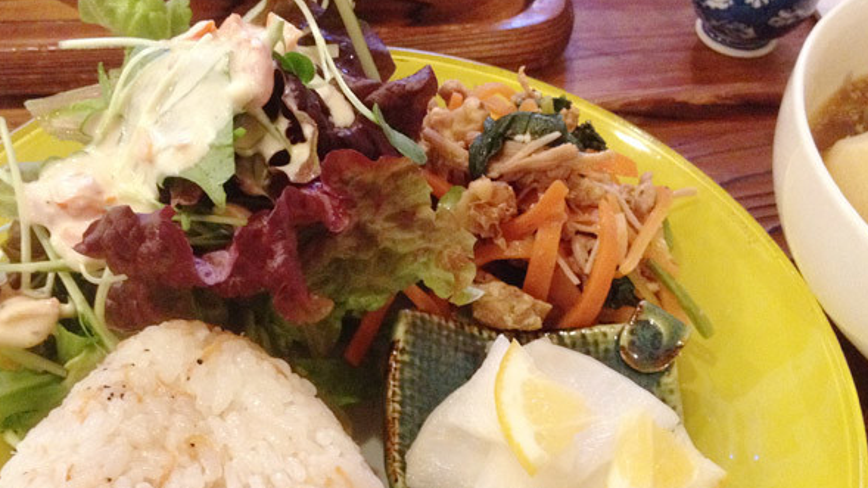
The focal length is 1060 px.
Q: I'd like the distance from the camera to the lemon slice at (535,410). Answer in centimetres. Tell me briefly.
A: The distance from the camera to the lemon slice at (535,410) is 23.2 centimetres.
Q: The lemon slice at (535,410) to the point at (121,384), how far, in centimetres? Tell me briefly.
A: distance from the lemon slice at (535,410) to the point at (121,384) is roughly 9.2 centimetres
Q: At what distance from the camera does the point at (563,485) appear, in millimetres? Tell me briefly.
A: The camera sees the point at (563,485) at a depth of 236 millimetres.
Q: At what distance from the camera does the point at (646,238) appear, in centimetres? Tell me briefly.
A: The point at (646,238) is at a depth of 27.8 centimetres.
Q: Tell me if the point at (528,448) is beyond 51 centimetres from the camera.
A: no
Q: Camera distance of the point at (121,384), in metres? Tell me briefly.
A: Measured from the camera, the point at (121,384) is 0.237 metres away.
